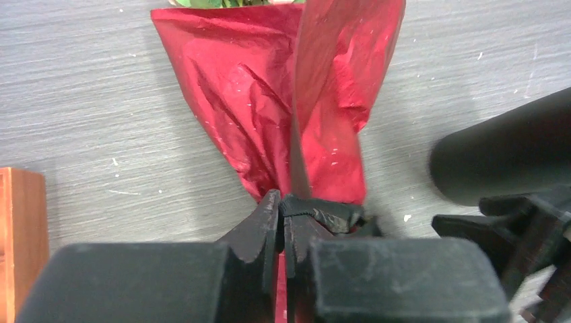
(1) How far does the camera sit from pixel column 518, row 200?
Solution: Roughly 22.7 cm.
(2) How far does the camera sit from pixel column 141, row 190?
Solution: Roughly 34.7 cm.
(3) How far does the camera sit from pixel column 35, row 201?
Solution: Roughly 31.8 cm.
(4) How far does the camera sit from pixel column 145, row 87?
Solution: Roughly 37.4 cm.
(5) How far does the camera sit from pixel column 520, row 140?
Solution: Roughly 25.4 cm.
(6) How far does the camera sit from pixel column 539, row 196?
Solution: Roughly 14.5 cm.
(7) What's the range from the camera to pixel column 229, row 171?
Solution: Roughly 36.1 cm.
